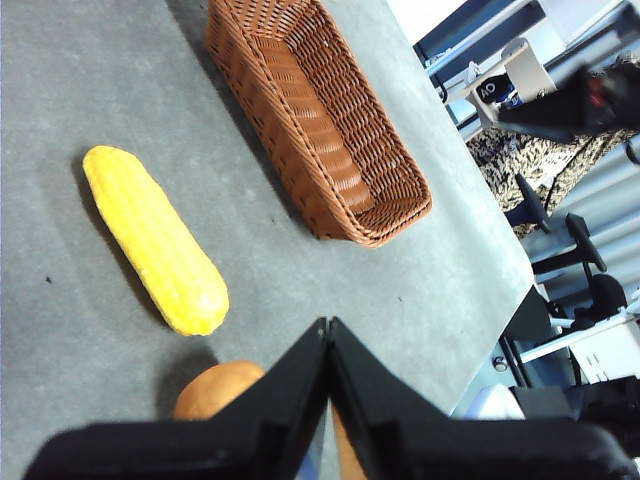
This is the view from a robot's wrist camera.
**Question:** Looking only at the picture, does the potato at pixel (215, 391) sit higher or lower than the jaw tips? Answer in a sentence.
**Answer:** The potato at pixel (215, 391) is lower in the picture.

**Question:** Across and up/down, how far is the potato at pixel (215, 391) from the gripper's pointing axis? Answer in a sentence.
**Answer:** It's 5.9 centimeters to the left and 8.7 centimeters down in the gripper's frame.

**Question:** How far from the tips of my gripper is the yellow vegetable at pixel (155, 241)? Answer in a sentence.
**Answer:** Right now, the yellow vegetable at pixel (155, 241) is 17.1 centimeters from the gripper tips.

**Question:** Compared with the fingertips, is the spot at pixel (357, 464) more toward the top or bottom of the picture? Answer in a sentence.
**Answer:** The spot at pixel (357, 464) is nearer the bottom of the picture than the fingertips.

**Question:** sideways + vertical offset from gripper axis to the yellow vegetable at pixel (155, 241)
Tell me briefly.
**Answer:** Move 10.1 centimeters to the left and 2.3 centimeters down.

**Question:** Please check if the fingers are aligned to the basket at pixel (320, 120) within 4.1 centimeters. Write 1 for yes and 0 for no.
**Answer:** 1

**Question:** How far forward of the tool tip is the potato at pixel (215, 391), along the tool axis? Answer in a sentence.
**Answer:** Along the tool axis, the potato at pixel (215, 391) sits beyond the tool tip by 8.3 centimeters.

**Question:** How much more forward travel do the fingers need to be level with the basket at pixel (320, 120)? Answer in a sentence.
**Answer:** In the pointing direction, the distance still to close between the jaws and the basket at pixel (320, 120) is 42.6 centimeters.

